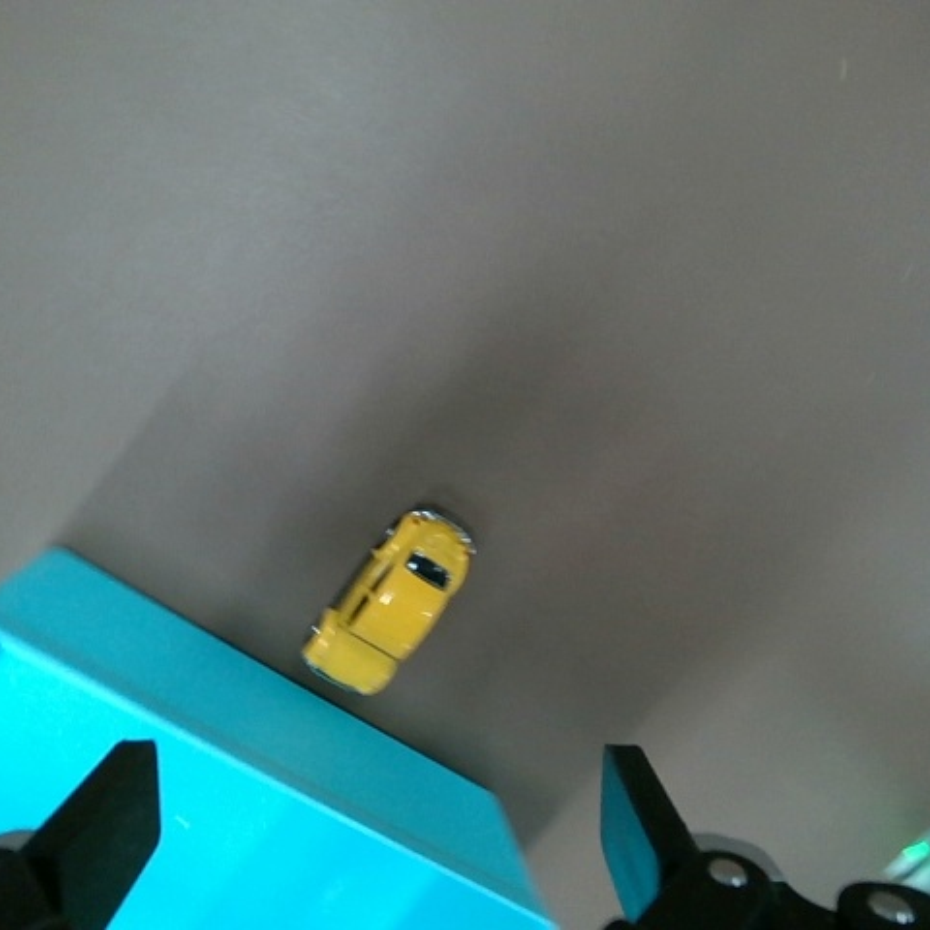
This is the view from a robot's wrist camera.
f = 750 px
1. What forward distance along the approach axis separates the fingertips from the car at (390, 599), in centimetres? Round it. Reply in plain English.
The approach-axis offset between the TCP and the car at (390, 599) is 21 centimetres.
